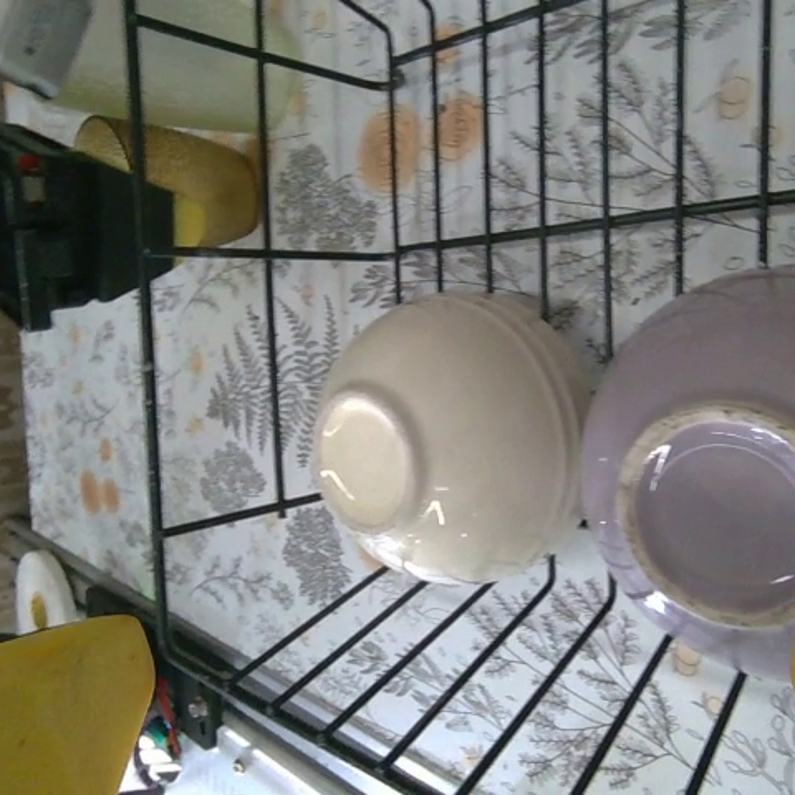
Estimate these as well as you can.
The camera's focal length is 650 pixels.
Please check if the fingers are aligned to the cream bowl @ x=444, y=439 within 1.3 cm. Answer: no
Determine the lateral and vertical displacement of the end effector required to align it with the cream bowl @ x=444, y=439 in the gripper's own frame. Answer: The sideways and vertical offset from the gripper's axis to the cream bowl @ x=444, y=439 is 0.2 in left and 0.9 in down.
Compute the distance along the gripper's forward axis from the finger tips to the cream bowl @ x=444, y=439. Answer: Measured along the approach axis, the fingertips are short of the cream bowl @ x=444, y=439 by 4.1 in.
